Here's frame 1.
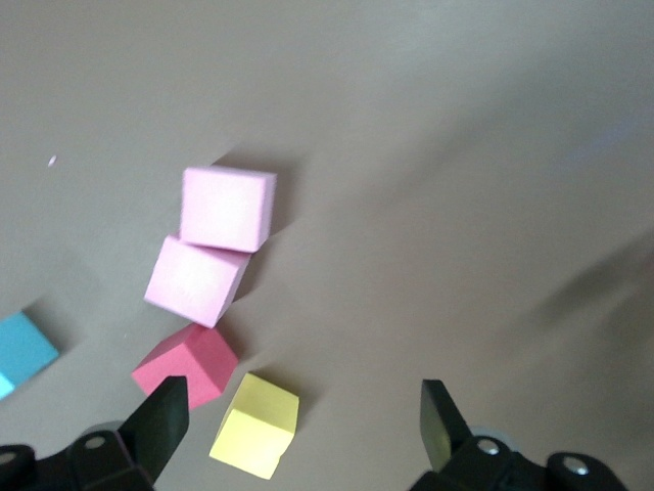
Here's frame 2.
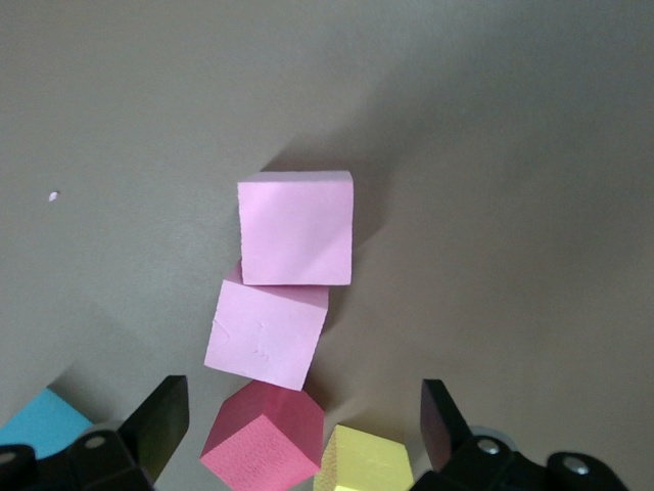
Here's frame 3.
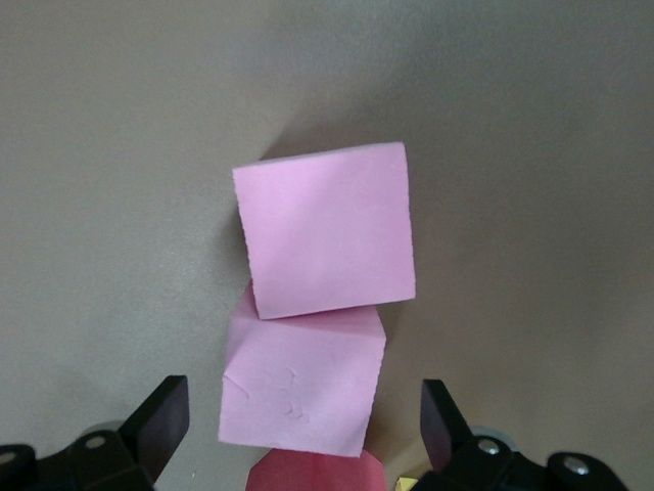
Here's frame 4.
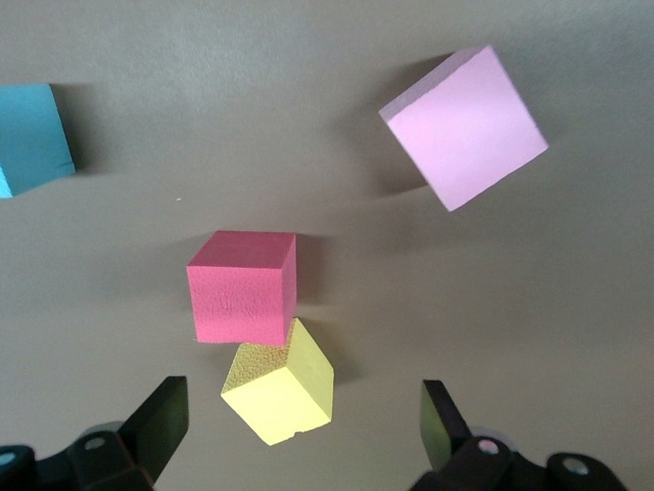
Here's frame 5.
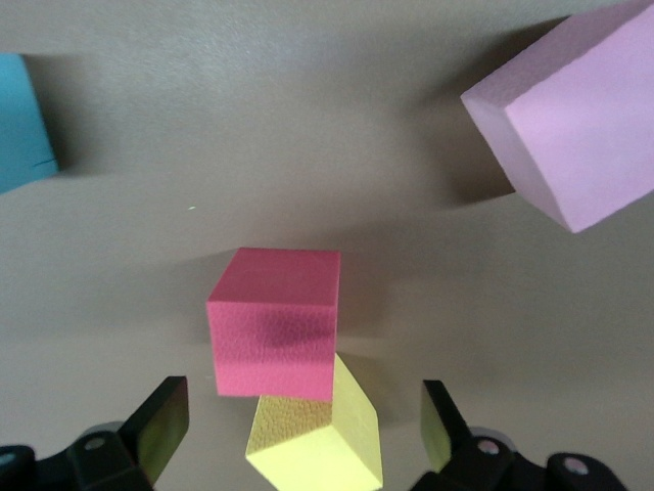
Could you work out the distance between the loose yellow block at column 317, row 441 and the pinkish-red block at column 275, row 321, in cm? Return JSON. {"value_cm": 8.2}
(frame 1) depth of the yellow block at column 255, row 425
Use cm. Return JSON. {"value_cm": 36.0}
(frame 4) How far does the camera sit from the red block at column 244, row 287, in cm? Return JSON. {"value_cm": 25.0}
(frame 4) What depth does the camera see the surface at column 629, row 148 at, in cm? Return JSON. {"value_cm": 26.0}
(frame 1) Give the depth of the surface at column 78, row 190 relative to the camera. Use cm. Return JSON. {"value_cm": 36.8}
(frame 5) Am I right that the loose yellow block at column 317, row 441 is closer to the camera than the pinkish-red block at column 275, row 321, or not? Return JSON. {"value": false}
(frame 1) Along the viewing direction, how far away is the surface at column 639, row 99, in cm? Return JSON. {"value_cm": 34.4}
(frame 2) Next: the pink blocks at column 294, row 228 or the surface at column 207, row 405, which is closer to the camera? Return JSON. {"value": "pink blocks at column 294, row 228"}
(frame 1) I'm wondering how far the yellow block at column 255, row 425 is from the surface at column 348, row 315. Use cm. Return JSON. {"value_cm": 13.3}
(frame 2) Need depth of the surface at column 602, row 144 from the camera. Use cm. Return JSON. {"value_cm": 26.3}
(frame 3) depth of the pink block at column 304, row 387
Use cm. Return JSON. {"value_cm": 16.4}
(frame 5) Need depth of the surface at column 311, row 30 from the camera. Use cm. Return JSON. {"value_cm": 18.5}
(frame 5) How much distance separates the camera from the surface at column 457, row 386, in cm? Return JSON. {"value_cm": 27.5}
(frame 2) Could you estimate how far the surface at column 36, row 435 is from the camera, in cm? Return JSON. {"value_cm": 28.9}
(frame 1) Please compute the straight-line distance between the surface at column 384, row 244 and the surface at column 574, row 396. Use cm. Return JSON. {"value_cm": 26.4}
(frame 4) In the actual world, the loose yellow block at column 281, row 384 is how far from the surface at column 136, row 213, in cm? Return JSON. {"value_cm": 16.6}
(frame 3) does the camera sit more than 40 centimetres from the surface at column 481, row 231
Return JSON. {"value": false}
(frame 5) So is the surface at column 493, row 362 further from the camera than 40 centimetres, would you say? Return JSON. {"value": false}
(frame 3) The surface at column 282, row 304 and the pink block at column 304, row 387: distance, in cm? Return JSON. {"value_cm": 3.8}
